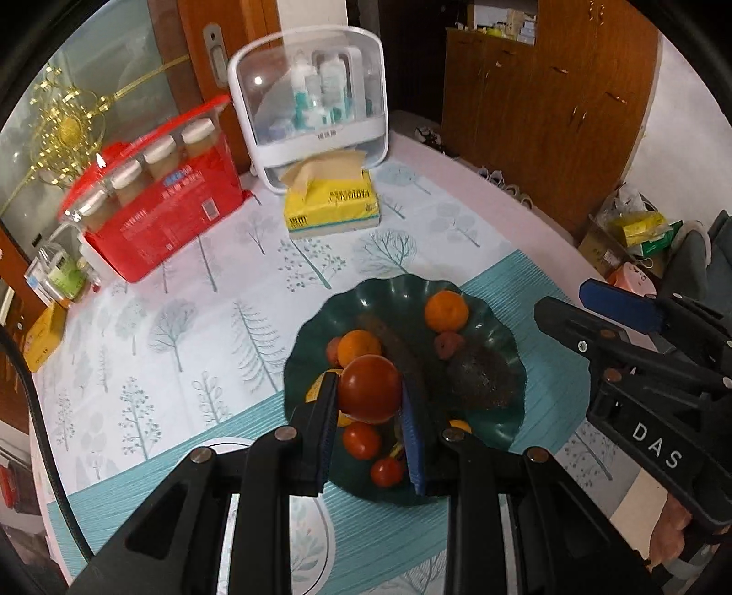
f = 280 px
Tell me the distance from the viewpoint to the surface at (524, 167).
140.6 cm
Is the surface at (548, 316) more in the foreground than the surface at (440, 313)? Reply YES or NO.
YES
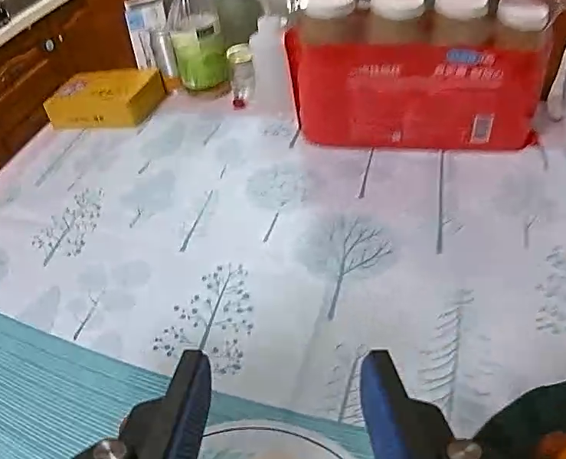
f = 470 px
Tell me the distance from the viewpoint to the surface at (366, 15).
41.9 cm
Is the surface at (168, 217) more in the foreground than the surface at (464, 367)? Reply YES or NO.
NO
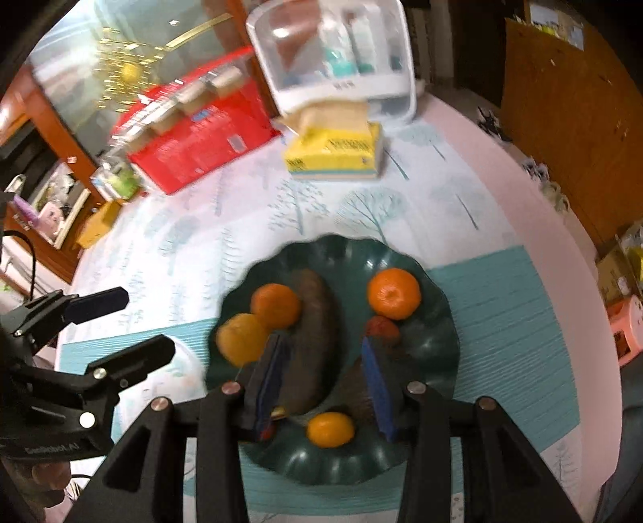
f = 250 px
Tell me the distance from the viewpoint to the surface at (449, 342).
17.5 cm
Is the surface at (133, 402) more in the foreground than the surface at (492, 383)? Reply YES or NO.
NO
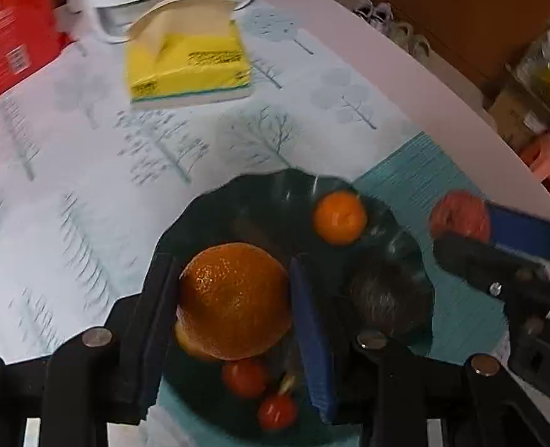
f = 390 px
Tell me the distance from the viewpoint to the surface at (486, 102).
154.6 cm
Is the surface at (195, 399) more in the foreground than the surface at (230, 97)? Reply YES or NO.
YES
